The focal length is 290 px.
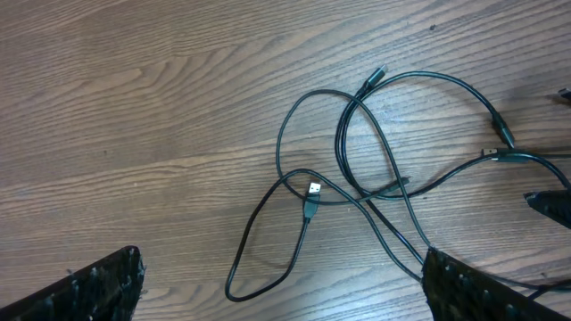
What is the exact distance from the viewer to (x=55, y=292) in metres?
0.063

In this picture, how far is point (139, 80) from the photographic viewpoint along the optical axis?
1.203 ft

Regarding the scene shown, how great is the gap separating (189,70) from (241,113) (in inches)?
3.36

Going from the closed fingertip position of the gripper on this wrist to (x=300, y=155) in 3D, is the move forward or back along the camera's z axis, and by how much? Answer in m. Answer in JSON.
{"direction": "forward", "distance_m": 0.243}

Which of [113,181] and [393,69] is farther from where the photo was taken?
[113,181]

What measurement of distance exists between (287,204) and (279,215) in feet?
0.053

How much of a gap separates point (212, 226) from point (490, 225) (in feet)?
1.031

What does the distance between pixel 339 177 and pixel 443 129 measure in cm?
12.4

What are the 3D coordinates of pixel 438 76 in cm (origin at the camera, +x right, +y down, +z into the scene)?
(16.3, -9.1, 30.9)

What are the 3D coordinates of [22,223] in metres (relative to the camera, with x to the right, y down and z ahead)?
(-0.367, 0.087, 0.400)

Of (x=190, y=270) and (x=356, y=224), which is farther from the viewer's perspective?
(x=190, y=270)

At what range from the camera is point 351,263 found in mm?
333

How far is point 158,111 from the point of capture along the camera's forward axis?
36.4 cm

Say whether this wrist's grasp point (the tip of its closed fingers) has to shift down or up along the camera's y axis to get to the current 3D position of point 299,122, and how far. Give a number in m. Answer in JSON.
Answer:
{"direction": "up", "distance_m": 0.078}

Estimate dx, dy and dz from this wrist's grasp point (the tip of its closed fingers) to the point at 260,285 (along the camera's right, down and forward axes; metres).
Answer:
(-0.030, 0.118, 0.255)

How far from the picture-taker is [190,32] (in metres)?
0.355

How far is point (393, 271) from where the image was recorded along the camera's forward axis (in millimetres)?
326

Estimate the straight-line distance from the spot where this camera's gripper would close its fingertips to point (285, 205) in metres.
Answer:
0.248

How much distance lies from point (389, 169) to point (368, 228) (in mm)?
71

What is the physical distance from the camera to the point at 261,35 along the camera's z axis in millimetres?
341

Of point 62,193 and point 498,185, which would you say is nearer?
point 498,185

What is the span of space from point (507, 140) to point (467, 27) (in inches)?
5.00

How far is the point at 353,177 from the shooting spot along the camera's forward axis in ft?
1.071

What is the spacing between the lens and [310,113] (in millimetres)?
335

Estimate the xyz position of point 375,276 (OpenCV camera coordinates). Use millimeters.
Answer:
(101, 132, 330)
